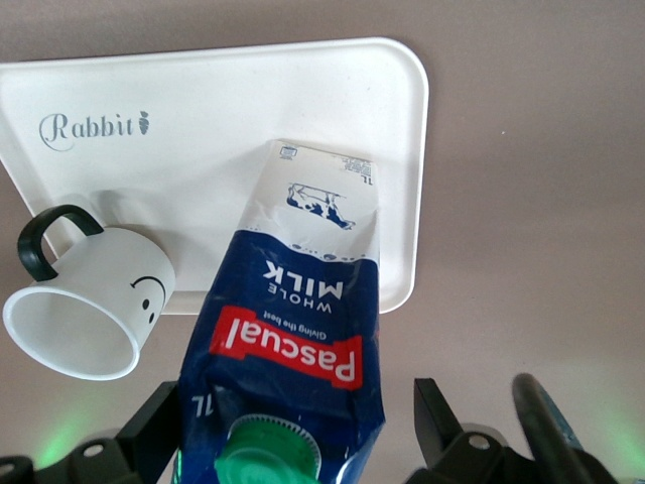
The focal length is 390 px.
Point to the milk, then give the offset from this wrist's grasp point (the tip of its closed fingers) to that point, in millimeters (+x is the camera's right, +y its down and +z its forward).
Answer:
(292, 333), offset (-1, -27, -20)

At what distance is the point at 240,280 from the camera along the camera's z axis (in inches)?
6.17

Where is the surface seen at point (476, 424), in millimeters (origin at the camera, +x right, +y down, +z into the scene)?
(179, 213, 458)

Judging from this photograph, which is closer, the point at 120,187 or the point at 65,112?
the point at 65,112

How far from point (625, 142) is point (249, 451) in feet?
0.981

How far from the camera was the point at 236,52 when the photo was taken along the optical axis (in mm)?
243

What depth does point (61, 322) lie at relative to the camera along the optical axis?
0.305 meters

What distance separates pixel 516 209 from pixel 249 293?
231 mm

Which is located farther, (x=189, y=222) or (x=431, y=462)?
(x=189, y=222)

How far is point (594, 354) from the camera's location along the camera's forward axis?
0.378 meters

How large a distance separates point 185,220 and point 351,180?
15.1 centimetres

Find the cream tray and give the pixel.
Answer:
(202,100)

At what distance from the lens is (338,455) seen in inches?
4.73

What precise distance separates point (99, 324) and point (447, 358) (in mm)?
325

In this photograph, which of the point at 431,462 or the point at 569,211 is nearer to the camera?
the point at 431,462

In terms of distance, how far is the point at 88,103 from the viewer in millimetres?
268

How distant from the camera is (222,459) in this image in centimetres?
11.6

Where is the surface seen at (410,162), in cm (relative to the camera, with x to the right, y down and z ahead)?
(6.1, -5.7, 27.5)

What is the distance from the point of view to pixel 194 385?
0.411ft
